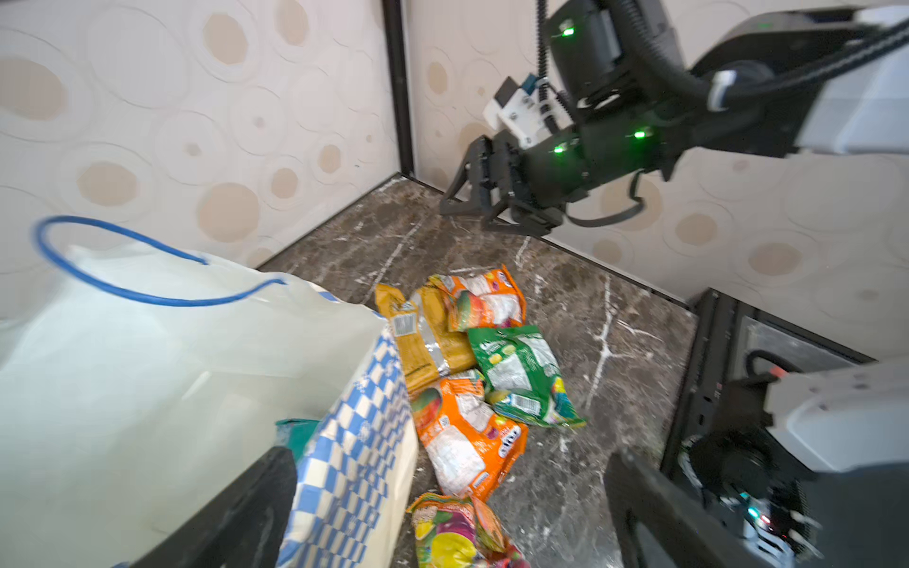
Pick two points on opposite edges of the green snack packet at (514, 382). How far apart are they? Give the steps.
Real span ≈ 10.7 cm
Endpoints: (486, 396), (557, 362)
Span in pixels = √((557 − 486)² + (396 − 362)²) = 79 px
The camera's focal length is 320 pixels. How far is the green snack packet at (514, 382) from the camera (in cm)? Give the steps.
Depth = focal length × real span / span in pixels = 320 × 10.7 / 79 = 43.3 cm
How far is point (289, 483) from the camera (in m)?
0.092
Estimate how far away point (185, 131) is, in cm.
47.3
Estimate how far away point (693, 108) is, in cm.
19.4
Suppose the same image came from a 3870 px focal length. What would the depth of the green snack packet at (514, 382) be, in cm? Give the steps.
Depth = focal length × real span / span in pixels = 3870 × 10.7 / 79 = 524.2 cm
